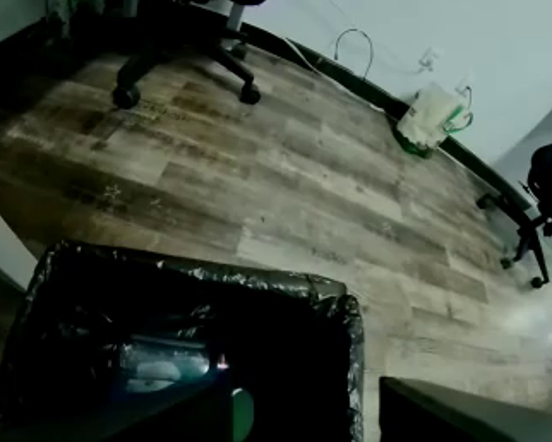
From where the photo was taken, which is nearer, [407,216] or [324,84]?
[407,216]

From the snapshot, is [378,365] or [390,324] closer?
[378,365]

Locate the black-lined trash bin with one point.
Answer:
[191,276]

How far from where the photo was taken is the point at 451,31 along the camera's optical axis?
3.034ft

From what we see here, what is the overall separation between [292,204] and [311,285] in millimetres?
469

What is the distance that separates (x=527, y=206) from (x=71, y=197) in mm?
2633

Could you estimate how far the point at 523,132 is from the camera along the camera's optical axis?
3.817ft

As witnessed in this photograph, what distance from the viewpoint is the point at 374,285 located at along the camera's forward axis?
2.053 ft

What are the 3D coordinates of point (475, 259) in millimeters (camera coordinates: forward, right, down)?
(894, 832, 142)

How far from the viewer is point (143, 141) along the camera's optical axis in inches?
24.75

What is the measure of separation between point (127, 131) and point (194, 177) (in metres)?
0.227

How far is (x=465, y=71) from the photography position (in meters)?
1.040

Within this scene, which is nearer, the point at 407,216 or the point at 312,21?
the point at 407,216

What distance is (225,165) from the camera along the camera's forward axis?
26.61 inches

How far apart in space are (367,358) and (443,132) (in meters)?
1.038

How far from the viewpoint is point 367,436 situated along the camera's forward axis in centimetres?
40.0

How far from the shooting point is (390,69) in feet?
3.773

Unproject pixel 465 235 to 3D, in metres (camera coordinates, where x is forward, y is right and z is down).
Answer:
(0.956, 0.817, 0.044)
